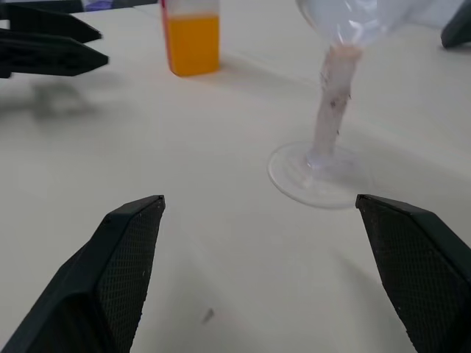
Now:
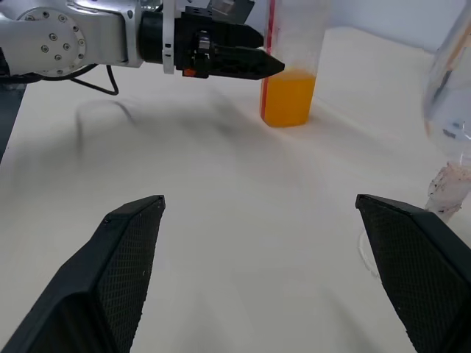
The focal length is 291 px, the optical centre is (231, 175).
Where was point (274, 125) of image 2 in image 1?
[184, 74]
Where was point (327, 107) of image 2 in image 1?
[241, 56]
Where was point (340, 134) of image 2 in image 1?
[254, 78]
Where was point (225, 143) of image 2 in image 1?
[128, 95]
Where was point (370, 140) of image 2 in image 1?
[284, 79]
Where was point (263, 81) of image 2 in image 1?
[163, 24]
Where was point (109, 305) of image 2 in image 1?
on the gripper
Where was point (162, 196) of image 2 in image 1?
on the gripper
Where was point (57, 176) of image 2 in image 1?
out of view
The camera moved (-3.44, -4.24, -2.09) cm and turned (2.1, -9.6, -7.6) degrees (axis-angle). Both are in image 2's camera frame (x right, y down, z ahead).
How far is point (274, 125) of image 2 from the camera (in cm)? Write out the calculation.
In image 1: (184, 74)
Lens distortion: small
With the camera's turn undone = (184, 74) rotated by (-2.1, 9.6, 7.6) degrees = (246, 85)
Shift in y = 85 - 125 = -40 px
Pixels from centre = 85 - 175 = -90 px
Depth = (focal length × move down - pixels from centre × move ahead) / shift = (291 × (-4.24) - (-90) × (-2.09)) / (-40) = (-1233.84 - 188.1) / (-40) = -1421.94 / (-40) = 35.5 cm
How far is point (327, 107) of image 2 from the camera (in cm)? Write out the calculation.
In image 1: (241, 56)
Lens distortion: small
With the camera's turn undone = (241, 56) rotated by (-2.1, 9.6, 7.6) degrees = (305, 71)
Shift in y = 71 - 107 = -36 px
Pixels from centre = 71 - 175 = -104 px
Depth = (focal length × move down - pixels from centre × move ahead) / shift = (291 × (-4.24) - (-104) × (-2.09)) / (-36) = (-1233.84 - 217.36) / (-36) = -1451.2 / (-36) = 40.3 cm
